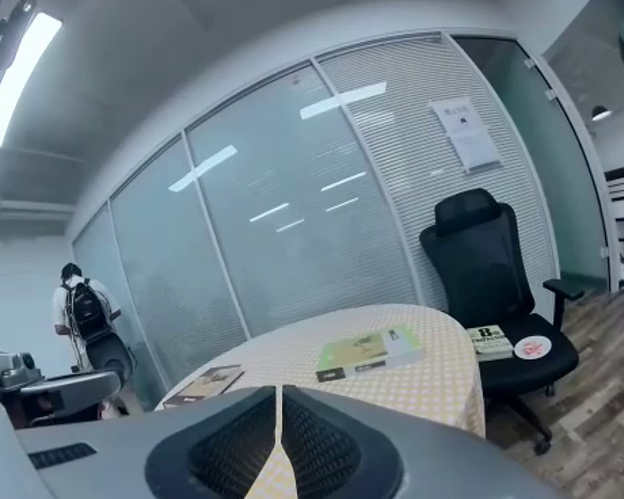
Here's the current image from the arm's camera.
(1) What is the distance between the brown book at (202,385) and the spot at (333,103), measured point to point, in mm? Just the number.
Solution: 1607
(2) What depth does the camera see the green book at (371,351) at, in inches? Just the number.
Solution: 17.5
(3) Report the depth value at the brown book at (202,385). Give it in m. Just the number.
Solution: 0.477
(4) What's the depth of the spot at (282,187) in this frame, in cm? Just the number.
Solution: 125.1
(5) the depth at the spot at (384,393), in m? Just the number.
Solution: 0.316
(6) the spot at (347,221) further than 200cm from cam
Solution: No.
